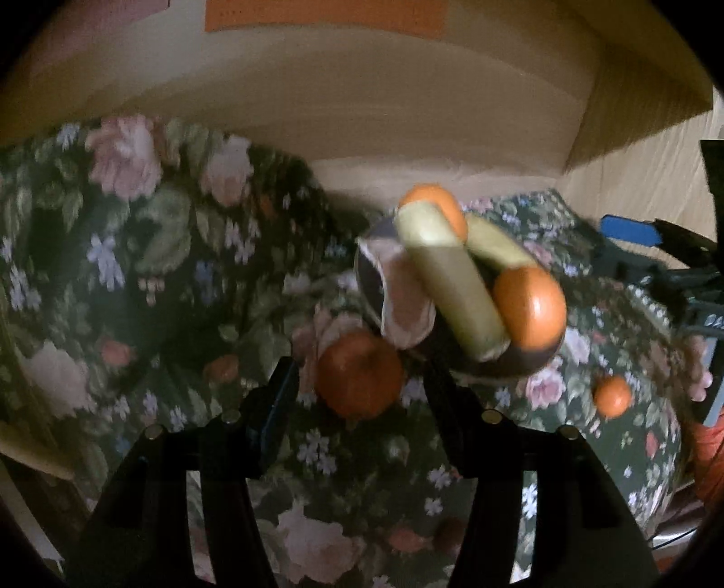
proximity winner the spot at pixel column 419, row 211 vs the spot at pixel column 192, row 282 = The spot at pixel column 192, row 282.
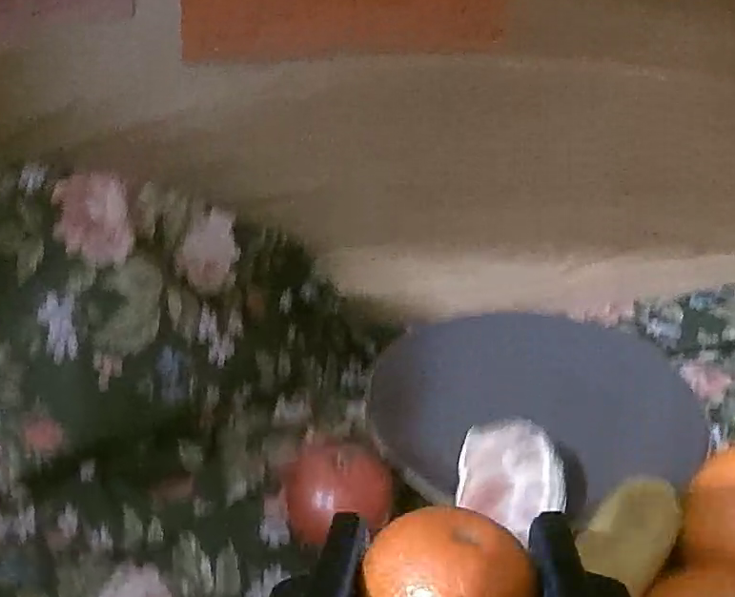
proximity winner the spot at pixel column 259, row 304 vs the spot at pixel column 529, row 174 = The spot at pixel column 259, row 304.
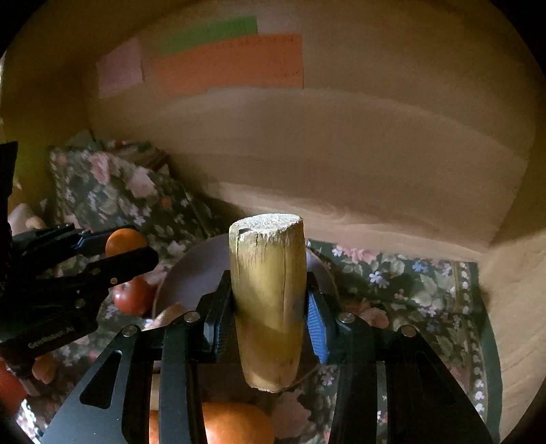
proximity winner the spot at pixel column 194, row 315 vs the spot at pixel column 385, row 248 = The spot at pixel column 194, row 315.
